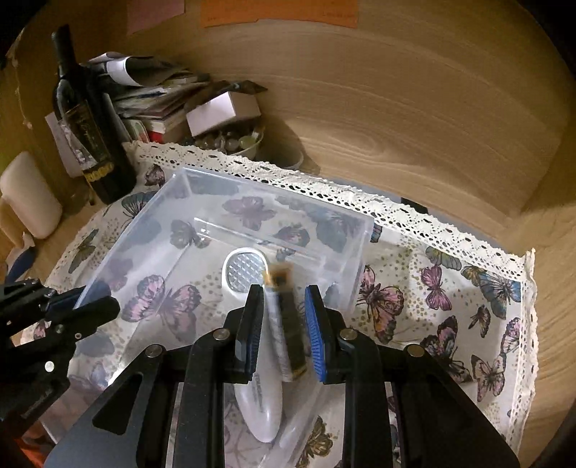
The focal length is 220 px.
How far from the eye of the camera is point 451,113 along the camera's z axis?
0.561ft

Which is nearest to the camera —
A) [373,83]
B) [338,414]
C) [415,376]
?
[415,376]

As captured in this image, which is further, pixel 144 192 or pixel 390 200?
pixel 144 192

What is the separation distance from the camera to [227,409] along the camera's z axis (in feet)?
0.411

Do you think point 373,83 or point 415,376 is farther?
point 373,83

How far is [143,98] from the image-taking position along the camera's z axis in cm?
18.9

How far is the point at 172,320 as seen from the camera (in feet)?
0.540

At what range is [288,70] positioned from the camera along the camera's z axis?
0.216 metres

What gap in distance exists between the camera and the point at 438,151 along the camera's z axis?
0.705 feet

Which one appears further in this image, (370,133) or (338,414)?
(370,133)

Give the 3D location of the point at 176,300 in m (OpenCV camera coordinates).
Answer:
(-0.093, 0.054, 0.176)

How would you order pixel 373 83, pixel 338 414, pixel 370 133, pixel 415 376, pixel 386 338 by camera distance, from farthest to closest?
pixel 370 133, pixel 373 83, pixel 386 338, pixel 338 414, pixel 415 376

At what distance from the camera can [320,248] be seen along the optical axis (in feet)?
0.693

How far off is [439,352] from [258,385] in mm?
164

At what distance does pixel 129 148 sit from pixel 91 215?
0.118 meters

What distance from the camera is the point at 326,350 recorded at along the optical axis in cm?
7.1

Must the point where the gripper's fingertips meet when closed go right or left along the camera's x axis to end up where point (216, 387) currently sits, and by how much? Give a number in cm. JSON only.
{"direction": "left", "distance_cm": 2.1}

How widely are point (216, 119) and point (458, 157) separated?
12.00 inches

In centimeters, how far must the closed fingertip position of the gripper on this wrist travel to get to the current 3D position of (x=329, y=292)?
6.8

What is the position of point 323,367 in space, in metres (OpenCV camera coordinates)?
(0.014, 0.044, 0.067)

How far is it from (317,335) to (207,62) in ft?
1.145

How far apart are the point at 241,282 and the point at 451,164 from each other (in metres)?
0.288

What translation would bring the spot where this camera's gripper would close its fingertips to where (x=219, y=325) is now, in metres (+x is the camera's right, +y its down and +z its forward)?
(-0.052, 0.033, 0.036)

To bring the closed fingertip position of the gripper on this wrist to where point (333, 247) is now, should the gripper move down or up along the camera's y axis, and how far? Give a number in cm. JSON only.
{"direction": "up", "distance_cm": 2.9}

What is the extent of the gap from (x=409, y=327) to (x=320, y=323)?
13.5 cm

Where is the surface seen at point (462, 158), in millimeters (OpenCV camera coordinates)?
(232, -104, 202)

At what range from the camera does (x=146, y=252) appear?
20.0 centimetres
